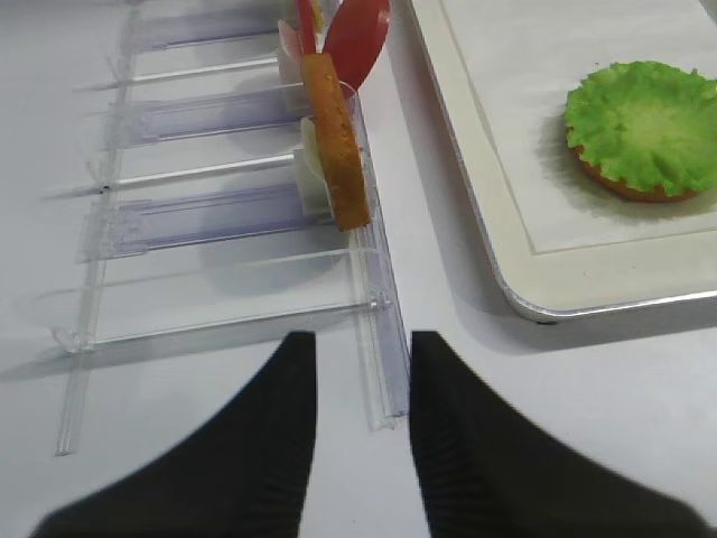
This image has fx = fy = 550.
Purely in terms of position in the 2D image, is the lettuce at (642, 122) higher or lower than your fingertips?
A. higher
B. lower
A

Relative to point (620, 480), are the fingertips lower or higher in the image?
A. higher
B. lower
A

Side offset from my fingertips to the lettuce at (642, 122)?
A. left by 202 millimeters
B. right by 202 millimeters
B

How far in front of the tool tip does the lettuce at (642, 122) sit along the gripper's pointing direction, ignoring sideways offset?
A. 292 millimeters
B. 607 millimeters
A

